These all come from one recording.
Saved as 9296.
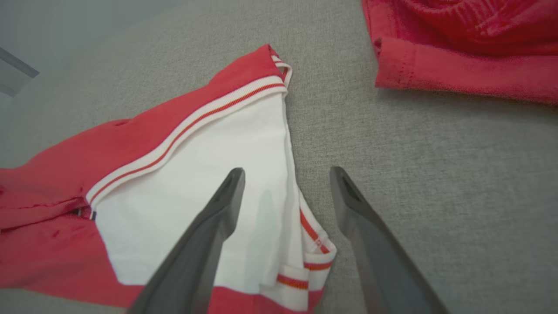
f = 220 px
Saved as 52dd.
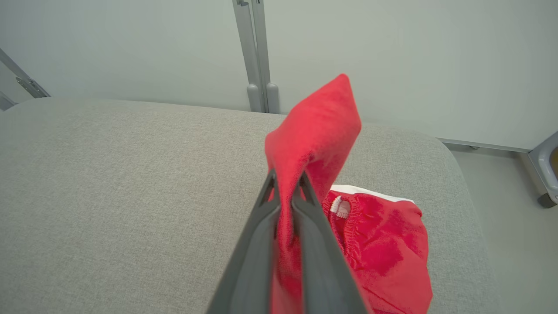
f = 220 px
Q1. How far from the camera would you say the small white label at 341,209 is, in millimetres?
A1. 255

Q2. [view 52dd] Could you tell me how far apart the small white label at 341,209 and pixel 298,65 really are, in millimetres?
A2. 445

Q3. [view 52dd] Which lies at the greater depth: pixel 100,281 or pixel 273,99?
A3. pixel 273,99

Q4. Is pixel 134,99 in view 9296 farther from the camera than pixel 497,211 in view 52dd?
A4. Nope

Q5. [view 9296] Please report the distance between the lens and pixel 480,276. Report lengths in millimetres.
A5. 89

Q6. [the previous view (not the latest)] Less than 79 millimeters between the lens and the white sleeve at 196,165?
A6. Nope

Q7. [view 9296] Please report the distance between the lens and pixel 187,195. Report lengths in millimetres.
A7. 139

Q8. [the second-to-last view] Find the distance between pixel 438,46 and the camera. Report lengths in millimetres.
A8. 120

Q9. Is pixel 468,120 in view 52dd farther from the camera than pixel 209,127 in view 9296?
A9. Yep

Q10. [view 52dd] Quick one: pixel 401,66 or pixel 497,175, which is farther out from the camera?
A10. pixel 497,175

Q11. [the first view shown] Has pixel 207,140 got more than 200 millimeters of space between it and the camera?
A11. Nope

